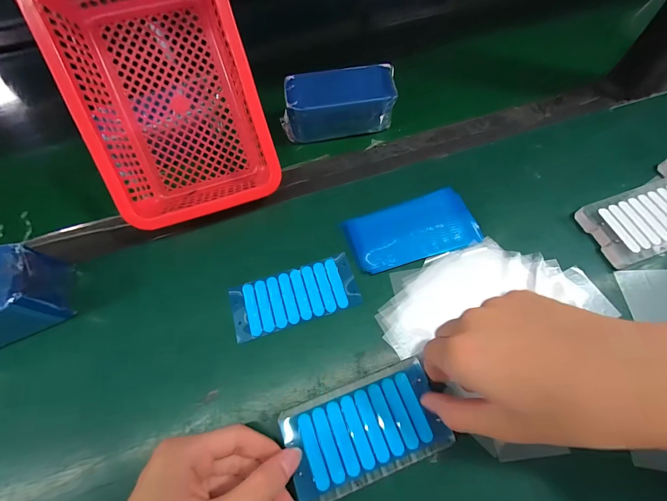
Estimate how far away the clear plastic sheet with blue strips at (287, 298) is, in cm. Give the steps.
Opposite edges: (232, 318), (354, 277)
Actual size ≈ 12.2 cm
Size in the image = √((354 − 232)² + (318 − 277)²) = 129 px
Focal length ≈ 310 px
Depth = focal length × actual size ÷ size in the image = 310 × 12.2 ÷ 129 = 29.3 cm
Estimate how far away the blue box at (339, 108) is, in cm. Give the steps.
Opposite edges: (284, 111), (397, 96)
Actual size ≈ 13.7 cm
Size in the image = √((397 − 284)² + (111 − 96)²) = 114 px
Depth = focal length × actual size ÷ size in the image = 310 × 13.7 ÷ 114 = 37.3 cm
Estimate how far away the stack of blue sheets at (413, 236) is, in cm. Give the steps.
Opposite edges: (351, 250), (470, 212)
Actual size ≈ 12.7 cm
Size in the image = √((470 − 351)² + (250 − 212)²) = 125 px
Depth = focal length × actual size ÷ size in the image = 310 × 12.7 ÷ 125 = 31.5 cm
